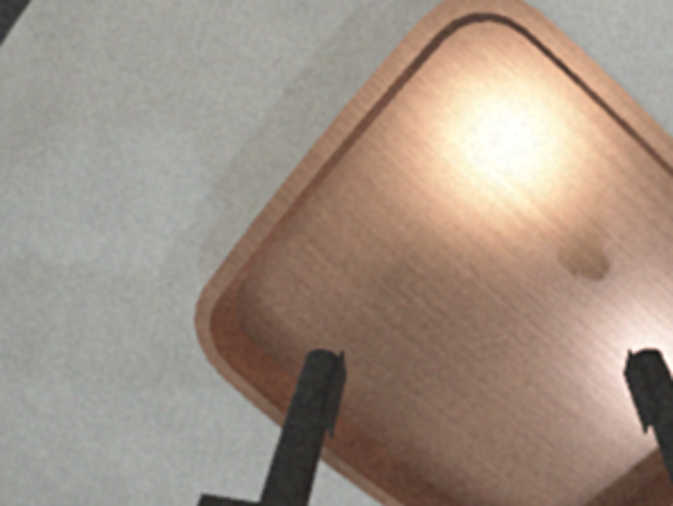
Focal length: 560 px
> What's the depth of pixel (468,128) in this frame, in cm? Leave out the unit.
18.8
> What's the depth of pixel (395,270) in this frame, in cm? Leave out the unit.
21.0
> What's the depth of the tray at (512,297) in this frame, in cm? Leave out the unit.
20.0
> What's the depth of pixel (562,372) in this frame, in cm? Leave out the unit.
20.3
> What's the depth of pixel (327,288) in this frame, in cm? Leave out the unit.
22.1
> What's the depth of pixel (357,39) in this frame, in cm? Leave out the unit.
19.4
